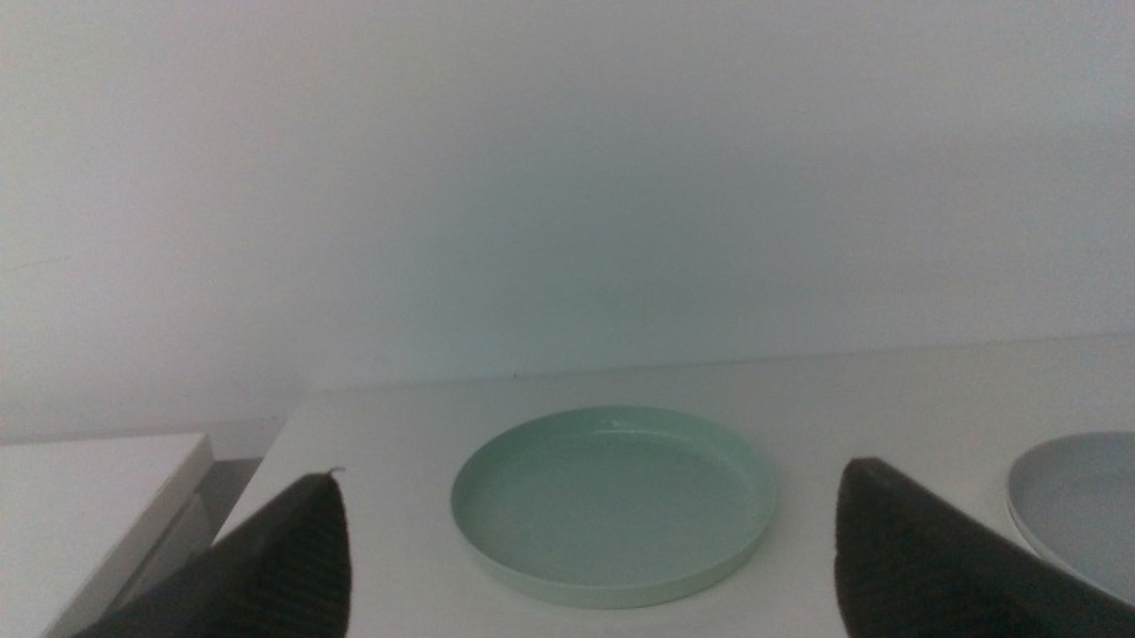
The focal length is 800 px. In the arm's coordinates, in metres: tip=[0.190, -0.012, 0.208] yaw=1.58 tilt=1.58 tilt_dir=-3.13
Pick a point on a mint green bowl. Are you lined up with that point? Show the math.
Mint green bowl: at (618, 505)
Going straight down, the gripper lands: below the picture
Error right in the picture ≈ 0.016 m
Error up in the picture ≈ 0.295 m
Picture right, in the arm's axes = (cos(yaw), sin(yaw)) = (cos(1.58), sin(1.58)) = (-0.009, 1.000)
Picture up, in the arm's axes = (-sin(yaw), cos(yaw)) = (-1.000, -0.009)
Move = error right × picture right + error up × picture up = 0.016 × (-0.009, 1.000) + 0.295 × (-1.000, -0.009) = (-0.295, 0.013) m
Target = tip + move = (0.190, -0.012) + (-0.295, 0.013) = (-0.105, 0.001) m
Length of the move = √((-0.295)² + 0.013²) = 0.295 m
Lined up (within 0.02 m)? 0.295 ≥ 0.02, so no
